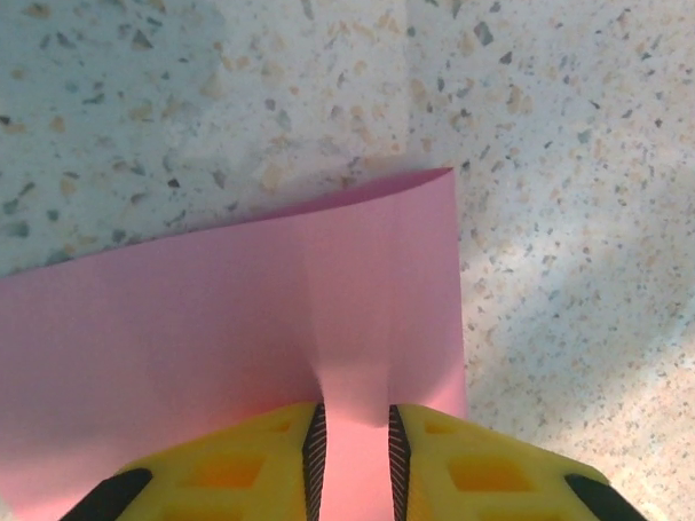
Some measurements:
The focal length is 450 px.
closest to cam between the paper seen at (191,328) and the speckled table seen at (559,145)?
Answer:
In the depth comparison of the paper seen at (191,328) and the speckled table seen at (559,145), the closer one is the paper.
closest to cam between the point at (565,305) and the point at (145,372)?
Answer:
In the depth comparison of the point at (565,305) and the point at (145,372), the closer one is the point at (145,372).
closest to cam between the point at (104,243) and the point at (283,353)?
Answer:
In the depth comparison of the point at (104,243) and the point at (283,353), the closer one is the point at (104,243).
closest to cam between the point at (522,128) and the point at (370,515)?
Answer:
In the depth comparison of the point at (522,128) and the point at (370,515), the closer one is the point at (522,128).
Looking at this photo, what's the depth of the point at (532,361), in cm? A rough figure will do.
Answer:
The z-distance from the camera to the point at (532,361) is 13 centimetres.
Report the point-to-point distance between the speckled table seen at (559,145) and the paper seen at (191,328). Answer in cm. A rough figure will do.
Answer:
Going straight from the speckled table seen at (559,145) to the paper seen at (191,328) covers 9 centimetres.
